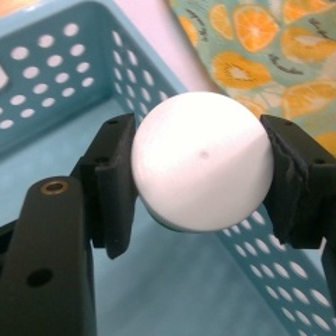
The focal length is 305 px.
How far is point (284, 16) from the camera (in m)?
0.270
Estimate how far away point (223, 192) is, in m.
0.076
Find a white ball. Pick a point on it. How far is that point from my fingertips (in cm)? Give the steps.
Where the fingertips would meet: pixel (189, 155), depth ≈ 10.8 cm
White ball: pixel (202, 160), depth ≈ 7.6 cm
Forward = object depth − fingertip depth = 7.6 − 10.8 = -3.2 cm
Right of the fingertips ≈ 0.2 cm
Down from the fingertips ≈ 0.3 cm
Distance = √(forward² + right² + down²) = √((-3.2)² + 0.2² + 0.3²) = 3.2 cm
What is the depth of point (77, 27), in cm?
16.6
